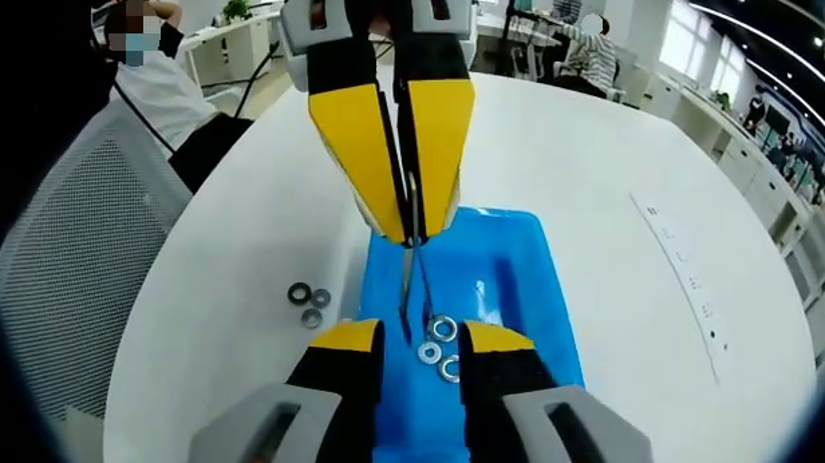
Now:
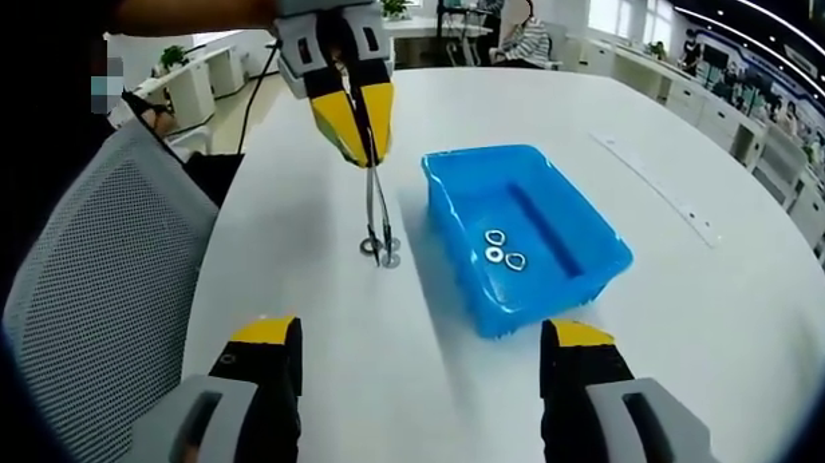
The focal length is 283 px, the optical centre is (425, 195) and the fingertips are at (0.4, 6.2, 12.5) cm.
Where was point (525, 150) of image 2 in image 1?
[526, 219]
